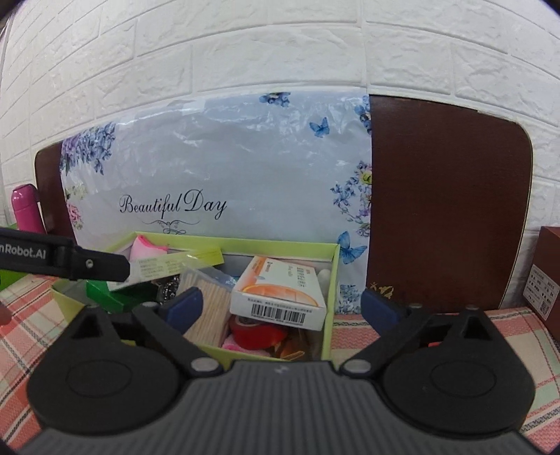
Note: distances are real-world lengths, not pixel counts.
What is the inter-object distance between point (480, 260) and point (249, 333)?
27.3 cm

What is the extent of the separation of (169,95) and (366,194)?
269 mm

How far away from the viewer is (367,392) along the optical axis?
0.046 m

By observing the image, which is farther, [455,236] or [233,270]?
[233,270]

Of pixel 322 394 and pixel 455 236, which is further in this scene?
pixel 455 236

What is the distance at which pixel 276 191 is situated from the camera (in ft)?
0.887

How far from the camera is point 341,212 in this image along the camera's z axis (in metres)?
0.263

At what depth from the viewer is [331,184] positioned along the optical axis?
0.255 meters

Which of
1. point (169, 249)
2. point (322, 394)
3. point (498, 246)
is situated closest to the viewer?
point (322, 394)

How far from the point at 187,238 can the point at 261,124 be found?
164 mm

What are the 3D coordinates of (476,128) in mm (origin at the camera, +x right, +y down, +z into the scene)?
(208, -103, 202)

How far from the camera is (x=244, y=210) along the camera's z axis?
285 millimetres

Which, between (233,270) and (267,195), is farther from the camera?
(233,270)

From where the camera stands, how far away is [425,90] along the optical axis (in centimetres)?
22.2

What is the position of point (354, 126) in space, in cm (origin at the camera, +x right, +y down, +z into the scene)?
(7.2, -9.7, 23.2)

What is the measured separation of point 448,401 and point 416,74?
293 millimetres

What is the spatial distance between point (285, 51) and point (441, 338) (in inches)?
11.42

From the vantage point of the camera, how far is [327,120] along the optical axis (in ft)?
0.776

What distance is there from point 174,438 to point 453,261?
1.018 ft

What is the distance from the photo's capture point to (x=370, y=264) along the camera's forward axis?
27.7cm

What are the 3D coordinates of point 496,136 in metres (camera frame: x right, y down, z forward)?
(0.235, -0.098, 0.198)

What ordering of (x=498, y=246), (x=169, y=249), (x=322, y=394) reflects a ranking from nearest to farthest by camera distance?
1. (x=322, y=394)
2. (x=498, y=246)
3. (x=169, y=249)

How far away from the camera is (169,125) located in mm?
271
